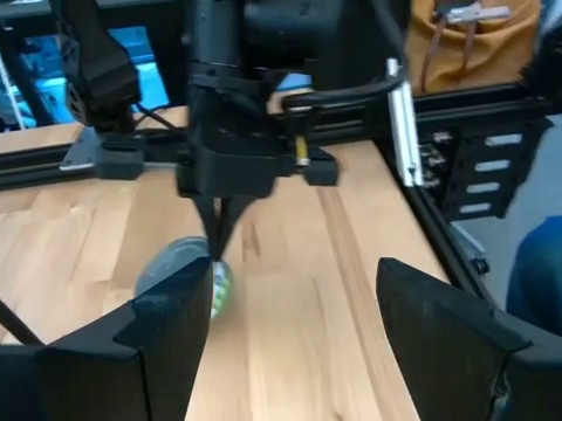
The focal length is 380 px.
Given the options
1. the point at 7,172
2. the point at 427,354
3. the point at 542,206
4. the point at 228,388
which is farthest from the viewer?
the point at 542,206

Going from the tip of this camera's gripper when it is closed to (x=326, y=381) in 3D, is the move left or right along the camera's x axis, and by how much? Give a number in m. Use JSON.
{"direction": "right", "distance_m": 0.032}

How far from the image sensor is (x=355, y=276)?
36.7 centimetres

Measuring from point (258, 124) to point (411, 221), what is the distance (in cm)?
24.4

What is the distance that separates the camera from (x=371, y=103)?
20.20 inches

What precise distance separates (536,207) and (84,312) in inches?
63.47

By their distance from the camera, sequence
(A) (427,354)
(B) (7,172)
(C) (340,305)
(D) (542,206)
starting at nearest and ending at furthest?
(A) (427,354)
(C) (340,305)
(B) (7,172)
(D) (542,206)

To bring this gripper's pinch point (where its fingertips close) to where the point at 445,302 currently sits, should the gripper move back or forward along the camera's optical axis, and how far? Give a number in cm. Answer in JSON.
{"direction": "back", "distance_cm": 3.3}

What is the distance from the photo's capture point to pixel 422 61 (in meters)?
1.11

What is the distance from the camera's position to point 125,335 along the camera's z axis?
61mm

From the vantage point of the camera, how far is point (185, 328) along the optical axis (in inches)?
3.12

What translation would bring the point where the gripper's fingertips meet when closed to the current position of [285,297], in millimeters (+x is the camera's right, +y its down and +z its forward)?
(0, 61, 245)

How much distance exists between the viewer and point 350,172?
1.596 feet

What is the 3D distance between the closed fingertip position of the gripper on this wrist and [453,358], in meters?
0.05

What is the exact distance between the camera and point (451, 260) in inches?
14.55

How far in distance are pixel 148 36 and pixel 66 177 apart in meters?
0.40

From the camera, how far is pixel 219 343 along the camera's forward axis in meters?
0.32

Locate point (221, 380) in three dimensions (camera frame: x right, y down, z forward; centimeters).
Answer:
(-4.8, 13.7, 30.0)

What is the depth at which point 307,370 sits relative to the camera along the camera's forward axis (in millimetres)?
302

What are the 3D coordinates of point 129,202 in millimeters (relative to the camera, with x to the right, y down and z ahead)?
(-194, -10, 472)

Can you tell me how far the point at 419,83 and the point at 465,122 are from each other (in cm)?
64.1

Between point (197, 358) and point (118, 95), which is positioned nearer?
point (197, 358)

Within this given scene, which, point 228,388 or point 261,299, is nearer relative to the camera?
point 228,388

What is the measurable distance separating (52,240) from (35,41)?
0.58m

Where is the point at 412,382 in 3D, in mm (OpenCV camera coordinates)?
(30, 39, 87)

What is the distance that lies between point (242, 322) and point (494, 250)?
4.118 ft

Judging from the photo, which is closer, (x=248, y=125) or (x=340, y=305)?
(x=248, y=125)
